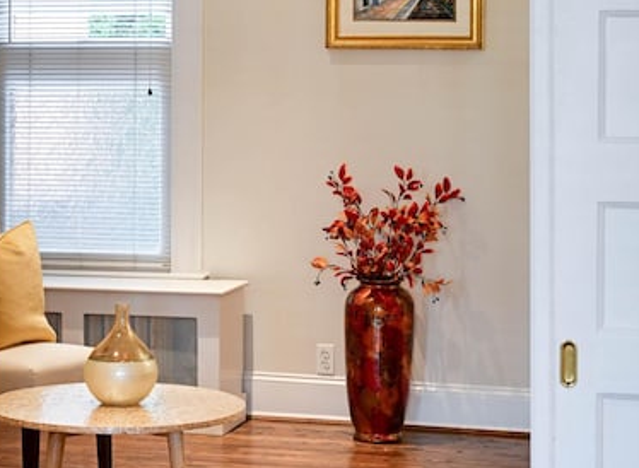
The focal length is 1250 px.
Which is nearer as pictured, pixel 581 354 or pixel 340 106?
pixel 581 354

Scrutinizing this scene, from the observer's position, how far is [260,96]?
5.83 metres

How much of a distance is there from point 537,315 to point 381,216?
328cm

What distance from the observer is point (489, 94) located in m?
5.61

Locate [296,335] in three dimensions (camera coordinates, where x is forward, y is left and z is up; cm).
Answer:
(585, 11, -47)

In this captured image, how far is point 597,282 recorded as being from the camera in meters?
2.21

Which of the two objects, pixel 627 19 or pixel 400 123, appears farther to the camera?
pixel 400 123

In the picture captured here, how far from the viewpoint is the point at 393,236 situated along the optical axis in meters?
5.46

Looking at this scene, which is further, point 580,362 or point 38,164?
point 38,164

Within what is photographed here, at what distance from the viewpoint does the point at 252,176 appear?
5853mm

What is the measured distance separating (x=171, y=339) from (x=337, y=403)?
32.7 inches

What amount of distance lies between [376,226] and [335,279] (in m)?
0.41

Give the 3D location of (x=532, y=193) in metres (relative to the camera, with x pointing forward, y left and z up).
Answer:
(2.23, -0.38, 0.07)

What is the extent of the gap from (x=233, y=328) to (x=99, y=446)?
3.90 feet

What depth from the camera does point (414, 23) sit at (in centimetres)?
563

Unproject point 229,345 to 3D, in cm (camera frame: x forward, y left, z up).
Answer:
(569, 41, -51)

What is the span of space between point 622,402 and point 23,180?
436 centimetres

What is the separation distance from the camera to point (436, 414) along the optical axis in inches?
224

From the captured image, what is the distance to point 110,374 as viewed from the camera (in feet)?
13.0

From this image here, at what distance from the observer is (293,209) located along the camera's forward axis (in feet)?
19.1

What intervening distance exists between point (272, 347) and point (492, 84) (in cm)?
159
